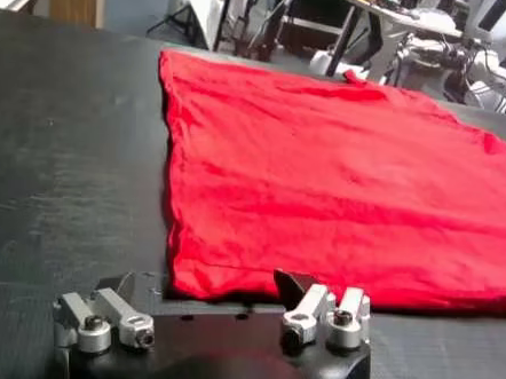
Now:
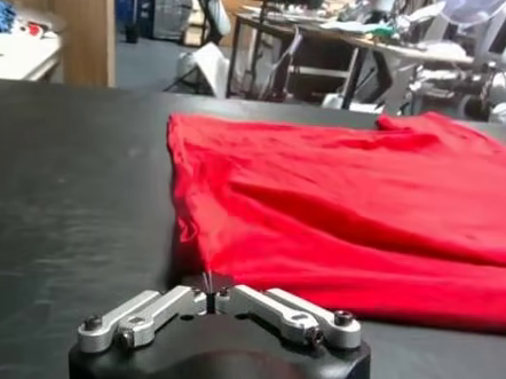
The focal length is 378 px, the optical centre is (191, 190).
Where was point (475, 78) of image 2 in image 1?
[459, 53]
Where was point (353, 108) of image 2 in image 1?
[339, 68]
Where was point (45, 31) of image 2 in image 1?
out of view
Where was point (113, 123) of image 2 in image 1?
[101, 67]
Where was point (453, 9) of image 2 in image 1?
out of view
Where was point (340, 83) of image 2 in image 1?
[332, 39]
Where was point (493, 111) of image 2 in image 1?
[470, 88]
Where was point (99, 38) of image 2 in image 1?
out of view
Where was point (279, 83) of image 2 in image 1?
[271, 33]
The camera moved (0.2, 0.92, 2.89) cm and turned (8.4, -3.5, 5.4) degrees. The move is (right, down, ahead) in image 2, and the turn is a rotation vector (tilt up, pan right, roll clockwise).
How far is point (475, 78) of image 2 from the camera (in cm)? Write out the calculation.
In image 1: (459, 53)
Lens distortion: small
Corrected for the turn = (459, 53) rotated by (-8.4, 3.5, -5.4) degrees = (470, 83)
Disparity in x = 470 − 475 = -5 px, too small to triangulate
Estimated depth ≈ 146.5 cm
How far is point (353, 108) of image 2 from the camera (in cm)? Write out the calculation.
In image 1: (339, 68)
Lens distortion: small
Corrected for the turn = (339, 68) rotated by (-8.4, 3.5, -5.4) degrees = (350, 110)
Disparity in x = 350 − 353 = -3 px, too small to triangulate
Estimated depth ≈ 271.4 cm
